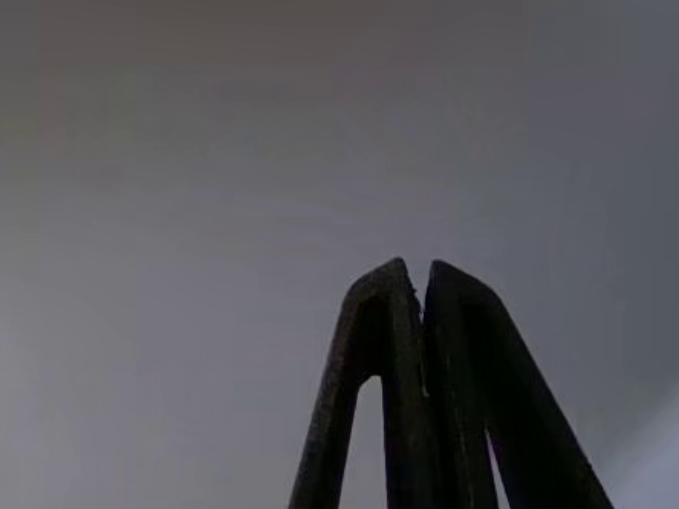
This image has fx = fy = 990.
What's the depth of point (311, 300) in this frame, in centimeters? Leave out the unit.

63.2

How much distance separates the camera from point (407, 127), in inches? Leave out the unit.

20.7

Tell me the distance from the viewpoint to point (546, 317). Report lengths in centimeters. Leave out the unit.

67.5

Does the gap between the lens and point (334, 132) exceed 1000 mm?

No.

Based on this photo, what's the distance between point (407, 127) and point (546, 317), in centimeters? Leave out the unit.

21.2

